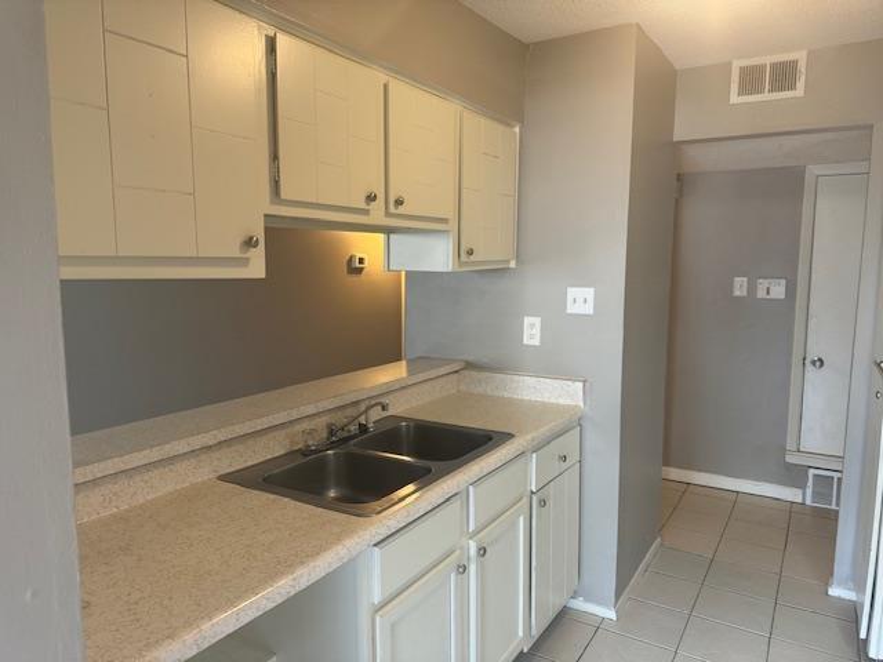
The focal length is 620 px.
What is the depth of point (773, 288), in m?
3.730
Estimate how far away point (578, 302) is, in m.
2.540
